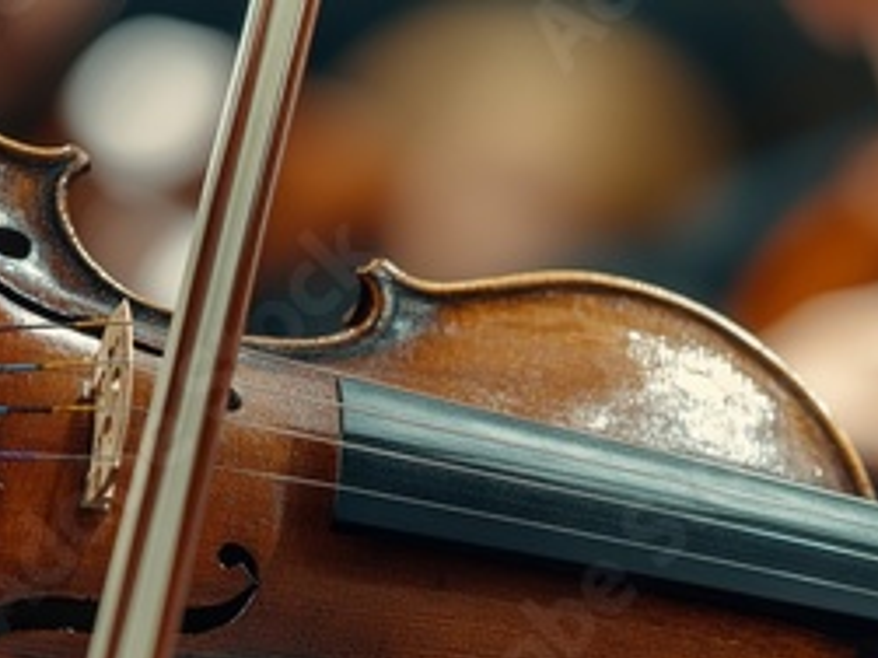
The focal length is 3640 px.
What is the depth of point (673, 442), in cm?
71.6
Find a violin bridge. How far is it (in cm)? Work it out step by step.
Position in the image: (106, 407)
Edges: (99, 509), (120, 302)
Apparent size = √((120 - 99)² + (509 - 302)²) = 208 px
Real size ≈ 3.7 cm
Depth = focal length × real size / apparent size = 3640 × 3.7 / 208 = 64.8 cm
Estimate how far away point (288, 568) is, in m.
0.664
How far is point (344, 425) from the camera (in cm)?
67.3
